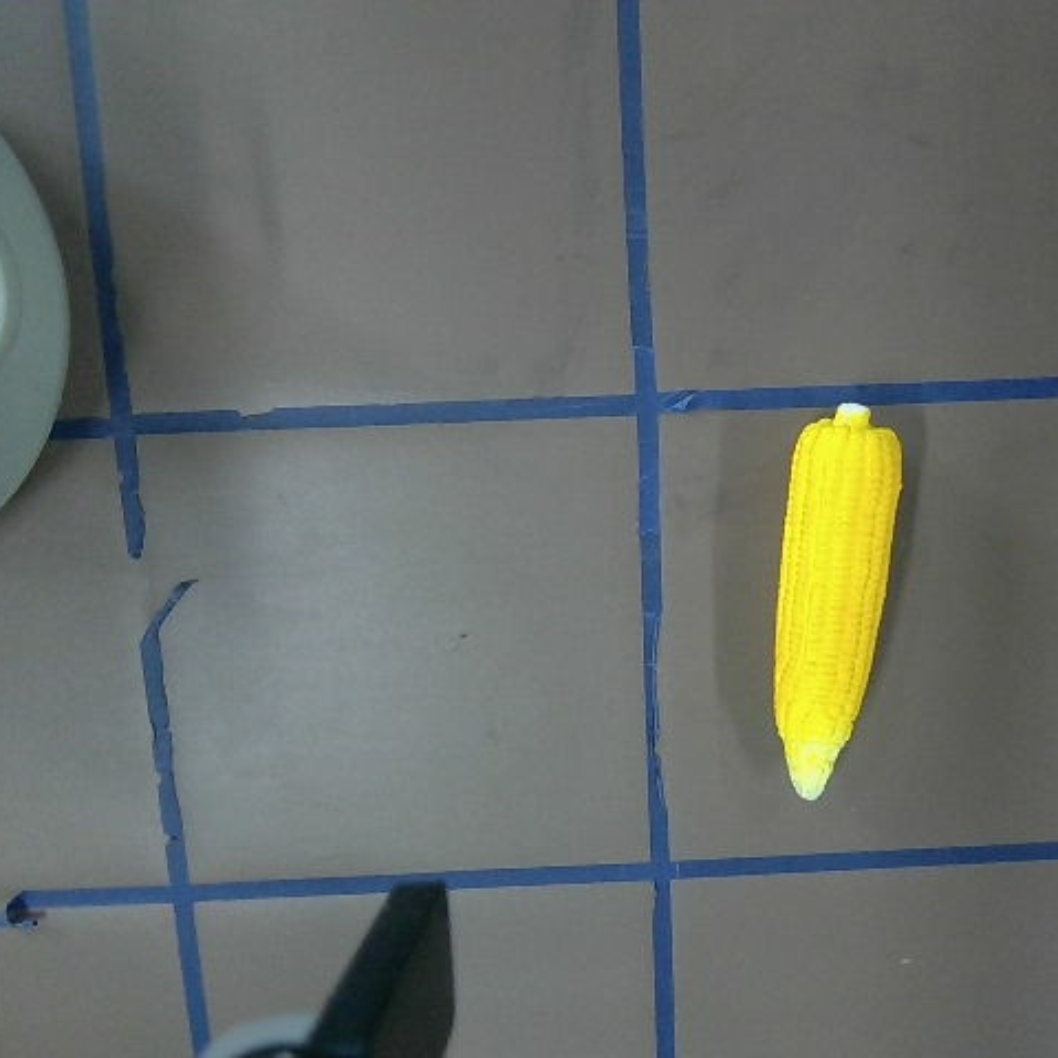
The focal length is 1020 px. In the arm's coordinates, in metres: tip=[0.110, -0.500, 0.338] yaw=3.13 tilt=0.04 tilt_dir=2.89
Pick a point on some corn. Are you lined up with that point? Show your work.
Corn: at (843, 494)
Where the gripper would land: (682, 572)
Offset right in the image ~ 0.070 m
Offset up in the image ~ 0.040 m
Image right, in the arm's axes = (cos(yaw), sin(yaw)) = (cos(3.13), sin(3.13)) = (-1.000, 0.012)
Image up, in the arm's axes = (-sin(yaw), cos(yaw)) = (-0.012, -1.000)
Move = offset right * image right + offset up * image up = 0.070 * (-1.000, 0.012) + 0.040 * (-0.012, -1.000) = (-0.070, -0.039) m
Target = tip + move = (0.110, -0.500) + (-0.070, -0.039) = (0.040, -0.539) m
Length of the move = sqrt((-0.070)**2 + (-0.039)**2) = 0.080 m
Lined up (within 0.02 m)? 0.080 >= 0.02, so no
